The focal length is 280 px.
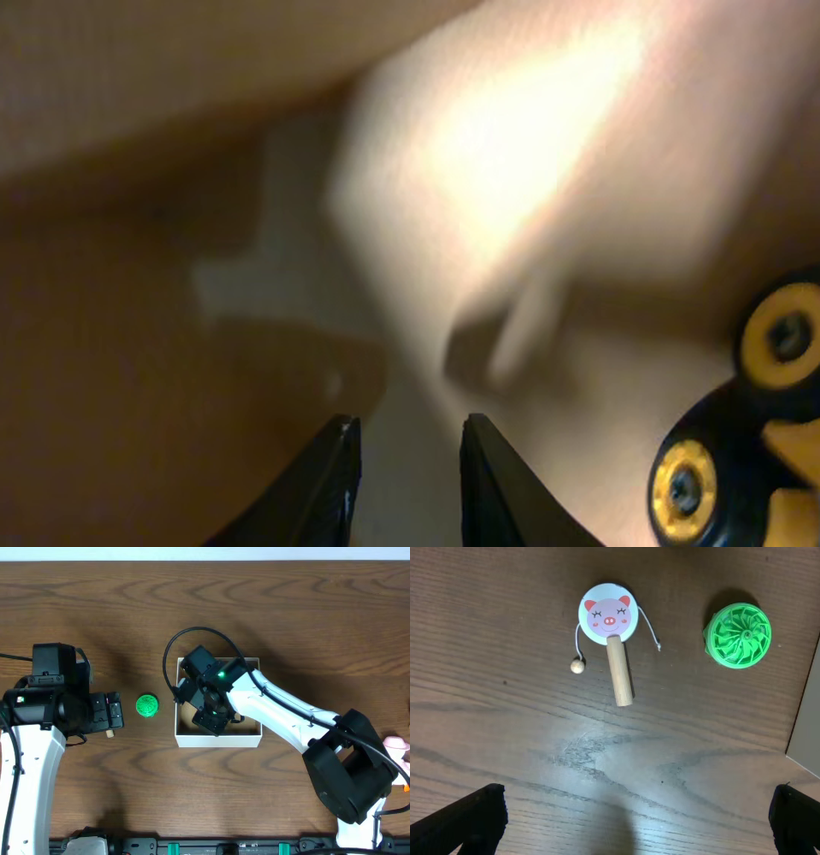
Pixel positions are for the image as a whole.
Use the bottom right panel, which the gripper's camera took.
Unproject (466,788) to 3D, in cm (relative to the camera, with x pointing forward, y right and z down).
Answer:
(27.6, -14.2, 8.4)

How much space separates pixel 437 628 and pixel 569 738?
0.148 metres

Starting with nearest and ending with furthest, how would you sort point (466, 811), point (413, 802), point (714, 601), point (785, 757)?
1. point (466, 811)
2. point (714, 601)
3. point (785, 757)
4. point (413, 802)

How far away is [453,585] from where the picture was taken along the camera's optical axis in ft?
0.795

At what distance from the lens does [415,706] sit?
263 millimetres

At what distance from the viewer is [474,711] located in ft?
0.858

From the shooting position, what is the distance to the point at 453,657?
0.832 feet

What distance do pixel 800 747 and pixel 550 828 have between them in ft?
0.822

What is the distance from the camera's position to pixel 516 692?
25.7 cm

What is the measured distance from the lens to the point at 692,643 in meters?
0.241

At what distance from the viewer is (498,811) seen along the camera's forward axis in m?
0.094

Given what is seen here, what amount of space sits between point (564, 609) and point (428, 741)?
6.97 inches

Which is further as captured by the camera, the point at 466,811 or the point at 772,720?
the point at 772,720

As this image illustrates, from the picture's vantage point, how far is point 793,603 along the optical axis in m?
0.231

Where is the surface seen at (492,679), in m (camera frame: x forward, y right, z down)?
(0.255, -0.109, -0.019)

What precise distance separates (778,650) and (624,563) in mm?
156

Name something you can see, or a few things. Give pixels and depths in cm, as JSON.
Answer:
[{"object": "pig-face rattle drum", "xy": [609, 620], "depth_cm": 23.1}, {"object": "green ribbed ball", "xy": [739, 634], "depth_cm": 21.1}]

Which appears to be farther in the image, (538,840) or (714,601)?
(538,840)
